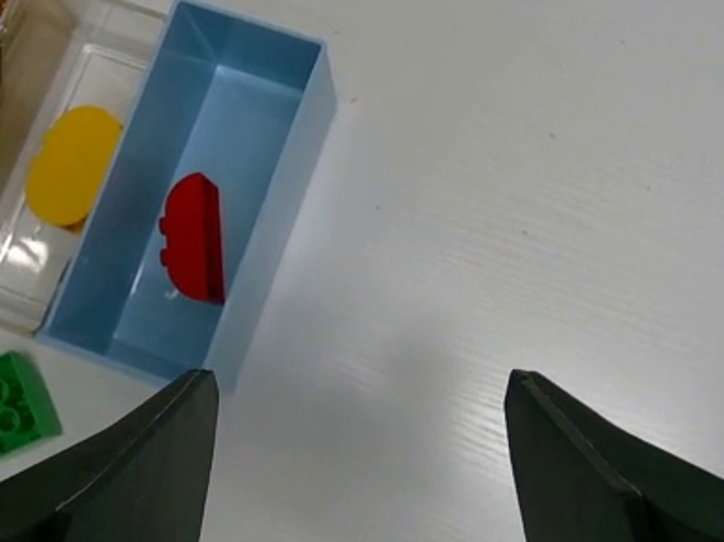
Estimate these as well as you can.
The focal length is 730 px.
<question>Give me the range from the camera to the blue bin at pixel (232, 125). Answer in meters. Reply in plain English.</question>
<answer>Looks like 0.396m.</answer>
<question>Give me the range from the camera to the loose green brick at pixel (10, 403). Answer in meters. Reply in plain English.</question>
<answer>Looks like 0.365m.</answer>
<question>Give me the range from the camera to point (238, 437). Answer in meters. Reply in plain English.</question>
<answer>Looks like 0.374m.</answer>
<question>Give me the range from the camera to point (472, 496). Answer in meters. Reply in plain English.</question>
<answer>Looks like 0.363m.</answer>
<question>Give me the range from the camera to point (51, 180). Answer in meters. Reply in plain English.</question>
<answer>Looks like 0.367m.</answer>
